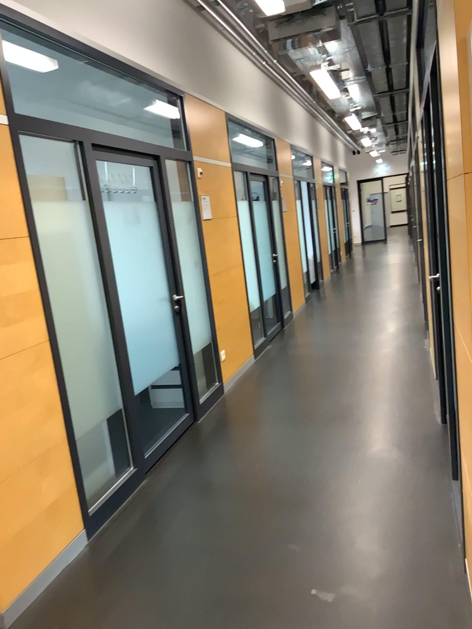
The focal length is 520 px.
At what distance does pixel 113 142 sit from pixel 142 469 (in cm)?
204

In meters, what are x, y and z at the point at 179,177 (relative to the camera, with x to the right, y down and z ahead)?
(-0.45, -1.05, 4.22)

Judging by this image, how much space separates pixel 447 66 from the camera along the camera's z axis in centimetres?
152

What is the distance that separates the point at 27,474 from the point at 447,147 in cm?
216

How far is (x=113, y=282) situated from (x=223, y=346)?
1884 mm

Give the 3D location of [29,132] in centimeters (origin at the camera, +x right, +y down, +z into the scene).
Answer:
(-100, -85, 254)

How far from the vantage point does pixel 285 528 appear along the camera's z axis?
102 inches

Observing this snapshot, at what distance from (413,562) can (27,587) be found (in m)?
1.67

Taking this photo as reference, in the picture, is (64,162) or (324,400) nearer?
(64,162)

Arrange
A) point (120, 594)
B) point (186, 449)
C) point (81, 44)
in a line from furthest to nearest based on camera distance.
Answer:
1. point (186, 449)
2. point (81, 44)
3. point (120, 594)

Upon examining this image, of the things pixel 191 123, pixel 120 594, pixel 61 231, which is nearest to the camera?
pixel 120 594

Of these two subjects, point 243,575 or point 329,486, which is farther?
point 329,486

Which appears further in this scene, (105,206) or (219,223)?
(219,223)

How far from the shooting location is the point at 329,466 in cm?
313

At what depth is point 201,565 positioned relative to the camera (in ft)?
7.81

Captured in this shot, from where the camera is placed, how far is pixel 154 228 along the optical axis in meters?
3.78

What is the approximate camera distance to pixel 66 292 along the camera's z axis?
8.94ft

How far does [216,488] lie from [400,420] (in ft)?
4.71

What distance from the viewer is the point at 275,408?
422 centimetres

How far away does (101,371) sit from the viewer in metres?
3.07

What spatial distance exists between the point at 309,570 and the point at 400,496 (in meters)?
0.73

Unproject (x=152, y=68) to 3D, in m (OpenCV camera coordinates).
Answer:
(-0.59, -1.72, 3.77)

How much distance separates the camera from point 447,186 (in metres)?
1.98
